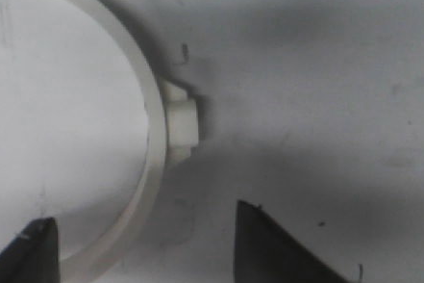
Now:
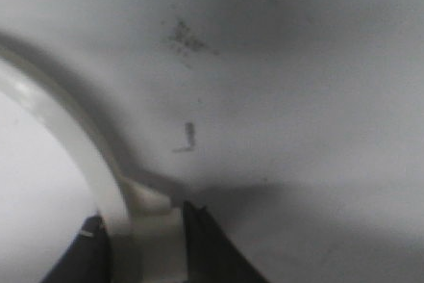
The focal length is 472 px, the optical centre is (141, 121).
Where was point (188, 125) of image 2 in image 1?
[184, 46]
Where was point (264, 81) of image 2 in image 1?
[236, 13]
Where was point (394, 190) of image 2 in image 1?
[332, 90]
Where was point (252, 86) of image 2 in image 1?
[227, 17]
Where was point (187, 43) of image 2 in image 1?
out of view
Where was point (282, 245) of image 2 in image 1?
[253, 132]
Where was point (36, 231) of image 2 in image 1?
[80, 122]
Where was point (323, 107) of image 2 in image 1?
[278, 31]
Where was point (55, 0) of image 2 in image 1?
out of view
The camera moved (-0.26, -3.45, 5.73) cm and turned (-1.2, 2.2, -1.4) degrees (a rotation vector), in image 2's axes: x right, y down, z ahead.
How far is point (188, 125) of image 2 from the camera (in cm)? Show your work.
In image 1: (184, 46)
Lens distortion: small
Corrected for the turn = (184, 46) rotated by (1.2, -2.2, 1.4) degrees = (168, 37)
Shift in y = 37 − 125 = -88 px
Pixels from centre = 37 − 121 = -84 px
Depth = (focal length × move down − pixels from centre × move ahead) ÷ shift = (472 × (-3.45) − (-84) × 5.73) ÷ (-88) = (-1628.4 − (-481.32)) ÷ (-88) = -1147.08 ÷ (-88) = 13.0 cm
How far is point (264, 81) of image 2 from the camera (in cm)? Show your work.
In image 1: (236, 13)
Lens distortion: small
Corrected for the turn = (236, 13) rotated by (1.2, -2.2, 1.4) degrees = (220, 5)
Shift in y = 5 − 81 = -76 px
Pixels from centre = 5 − 121 = -116 px
Depth = (focal length × move down − pixels from centre × move ahead) ÷ shift = (472 × (-3.45) − (-116) × 5.73) ÷ (-76) = (-1628.4 − (-664.68)) ÷ (-76) = -963.72 ÷ (-76) = 12.7 cm
